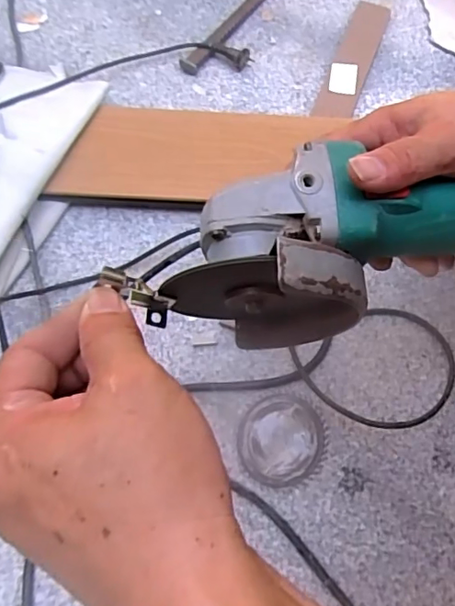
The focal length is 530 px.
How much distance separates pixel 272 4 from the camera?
0.867 m

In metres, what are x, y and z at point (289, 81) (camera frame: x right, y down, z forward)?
(0.100, -0.364, 0.815)

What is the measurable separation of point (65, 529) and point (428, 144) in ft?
0.730

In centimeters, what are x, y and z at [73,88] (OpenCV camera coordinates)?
(-23.0, -32.8, 80.2)

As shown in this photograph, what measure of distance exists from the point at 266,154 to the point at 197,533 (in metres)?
0.600

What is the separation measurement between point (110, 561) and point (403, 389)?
51.8 centimetres

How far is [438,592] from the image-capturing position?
22.49 inches

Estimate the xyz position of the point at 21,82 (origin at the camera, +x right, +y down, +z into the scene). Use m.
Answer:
(-0.308, -0.339, 0.814)

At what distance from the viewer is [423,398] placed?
0.633 m

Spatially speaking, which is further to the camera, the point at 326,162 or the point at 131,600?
the point at 326,162

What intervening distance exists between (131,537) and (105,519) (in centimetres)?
1.0

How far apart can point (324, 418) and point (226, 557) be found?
18.49 inches

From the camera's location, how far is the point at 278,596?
0.626 feet

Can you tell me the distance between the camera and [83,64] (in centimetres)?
87.4

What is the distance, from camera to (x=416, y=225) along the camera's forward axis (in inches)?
10.87

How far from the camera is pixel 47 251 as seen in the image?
75.7 cm

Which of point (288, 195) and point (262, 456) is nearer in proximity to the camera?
point (288, 195)

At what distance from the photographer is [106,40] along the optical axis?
2.919 feet

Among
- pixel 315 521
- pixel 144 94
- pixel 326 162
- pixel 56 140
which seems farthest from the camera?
pixel 144 94

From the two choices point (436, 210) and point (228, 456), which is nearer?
point (436, 210)

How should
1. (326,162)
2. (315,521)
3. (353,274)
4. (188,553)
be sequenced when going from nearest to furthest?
(188,553), (353,274), (326,162), (315,521)

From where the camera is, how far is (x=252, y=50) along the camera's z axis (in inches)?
32.97

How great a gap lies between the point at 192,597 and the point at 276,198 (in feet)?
0.545
